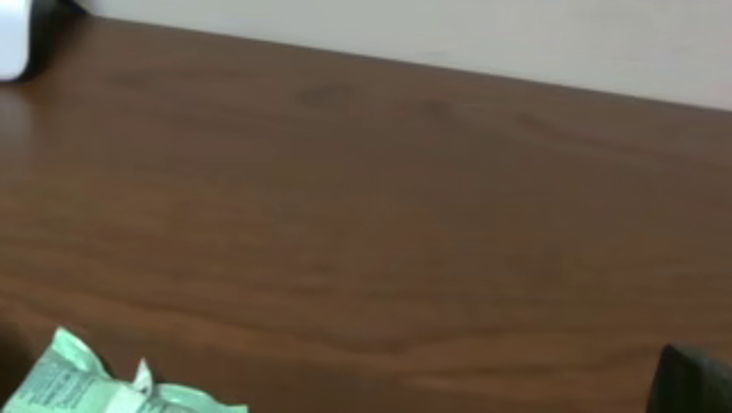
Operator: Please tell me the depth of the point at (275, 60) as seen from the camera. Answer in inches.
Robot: Approx. 22.5 in.
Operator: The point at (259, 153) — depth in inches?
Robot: Approx. 17.9 in.
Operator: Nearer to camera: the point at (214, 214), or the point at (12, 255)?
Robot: The point at (12, 255).
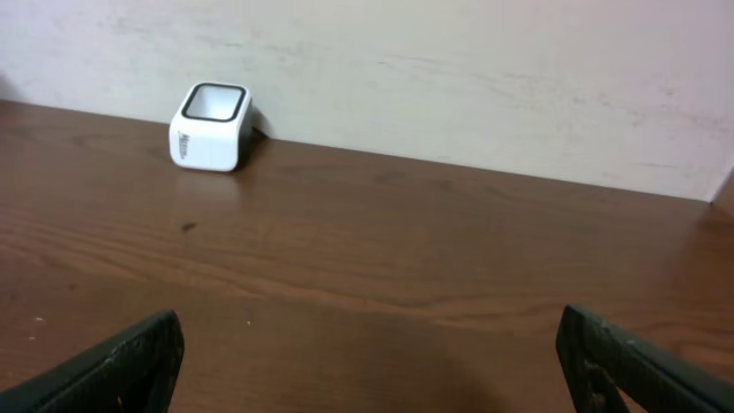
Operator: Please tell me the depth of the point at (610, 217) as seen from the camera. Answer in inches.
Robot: Approx. 20.5 in.
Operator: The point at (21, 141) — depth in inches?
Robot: Approx. 19.8 in.
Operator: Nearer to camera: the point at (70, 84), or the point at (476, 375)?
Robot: The point at (476, 375).
